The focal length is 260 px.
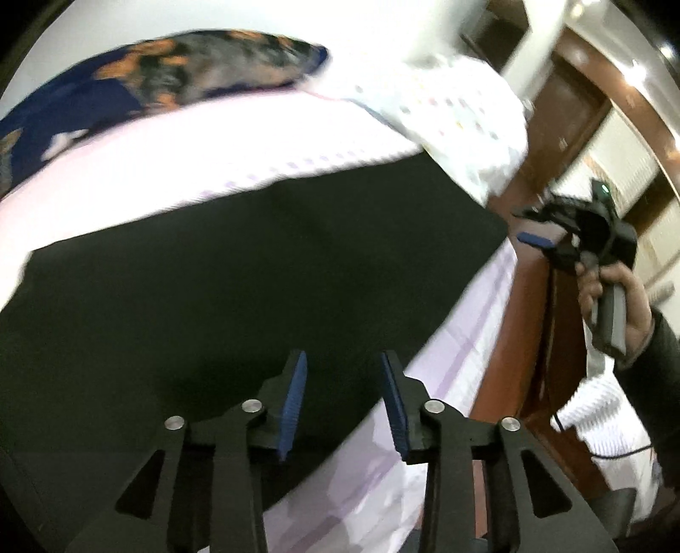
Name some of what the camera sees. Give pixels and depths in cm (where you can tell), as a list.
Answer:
- white dotted quilt (459, 123): 67.0 cm
- black pants (238, 289): 15.8 cm
- striped cloth (604, 409)
- dark blue patterned pillow (162, 72)

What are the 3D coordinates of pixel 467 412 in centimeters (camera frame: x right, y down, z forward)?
(9.3, 9.2, 16.2)

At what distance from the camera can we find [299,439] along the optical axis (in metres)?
0.12

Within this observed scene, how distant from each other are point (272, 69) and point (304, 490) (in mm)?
566

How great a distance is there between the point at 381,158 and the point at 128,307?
34.9 centimetres

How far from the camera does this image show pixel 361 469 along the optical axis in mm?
122

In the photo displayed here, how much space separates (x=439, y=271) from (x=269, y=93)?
1.462 feet

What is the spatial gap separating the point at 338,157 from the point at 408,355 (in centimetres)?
25.3

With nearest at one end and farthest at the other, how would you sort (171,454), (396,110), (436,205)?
(171,454) → (436,205) → (396,110)

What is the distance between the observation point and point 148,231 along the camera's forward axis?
0.15m

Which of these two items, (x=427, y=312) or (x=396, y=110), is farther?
(x=396, y=110)

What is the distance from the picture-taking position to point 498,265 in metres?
0.28

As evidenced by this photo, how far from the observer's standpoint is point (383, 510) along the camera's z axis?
109 mm

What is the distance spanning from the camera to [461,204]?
331 millimetres

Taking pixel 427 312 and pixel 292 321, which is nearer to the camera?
pixel 292 321

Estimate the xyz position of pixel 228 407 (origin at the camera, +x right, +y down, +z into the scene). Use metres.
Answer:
(-0.061, 0.064, 0.120)

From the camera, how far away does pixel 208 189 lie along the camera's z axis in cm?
20.4

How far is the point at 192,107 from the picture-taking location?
283mm
